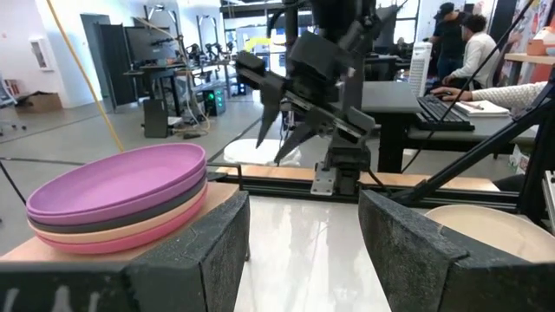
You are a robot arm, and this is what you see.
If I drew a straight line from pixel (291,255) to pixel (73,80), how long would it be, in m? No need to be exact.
6.06 metres
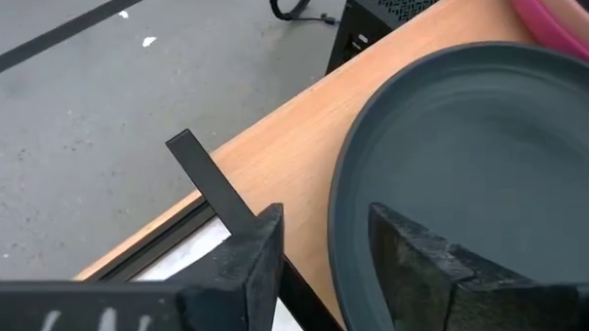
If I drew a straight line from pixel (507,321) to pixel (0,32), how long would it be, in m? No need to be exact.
1.79 metres
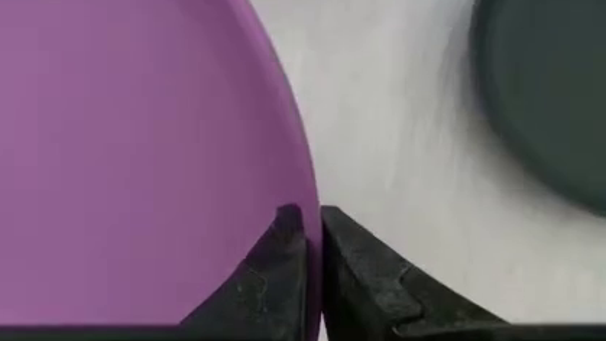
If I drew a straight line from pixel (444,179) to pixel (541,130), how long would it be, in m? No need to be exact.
0.07 metres
